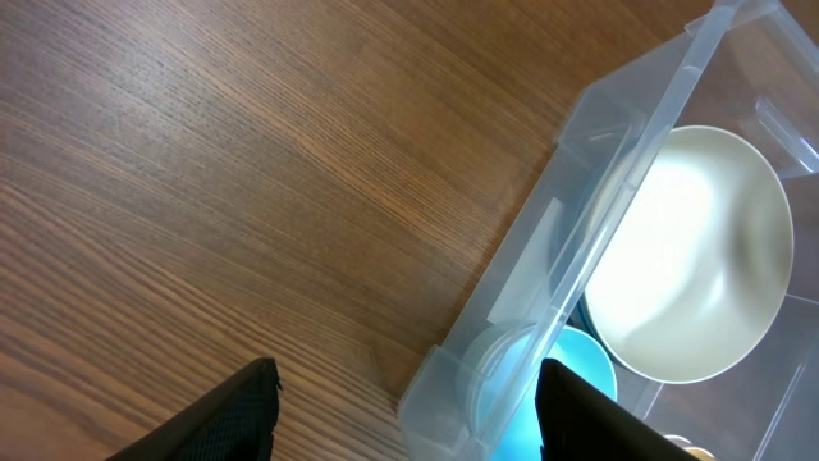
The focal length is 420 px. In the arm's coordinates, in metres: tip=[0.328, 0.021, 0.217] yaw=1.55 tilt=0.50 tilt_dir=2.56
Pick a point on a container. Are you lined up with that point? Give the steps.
Container: pixel (730, 77)
Where the gripper would land: (322, 264)
Error right in the image ≈ 0.275 m
Error up in the image ≈ 0.140 m
Image right, in the arm's axes = (cos(yaw), sin(yaw)) = (cos(1.55), sin(1.55)) = (0.021, 1.000)
Image up, in the arm's axes = (-sin(yaw), cos(yaw)) = (-1.000, 0.021)
Move = error right × image right + error up × image up = 0.275 × (0.021, 1.000) + 0.140 × (-1.000, 0.021) = (-0.134, 0.278) m
Target = tip + move = (0.328, 0.021) + (-0.134, 0.278) = (0.194, 0.299) m
Length of the move = √((-0.134)² + 0.278²) = 0.309 m
Lined up (within 0.02 m)? 0.309 ≥ 0.02, so no
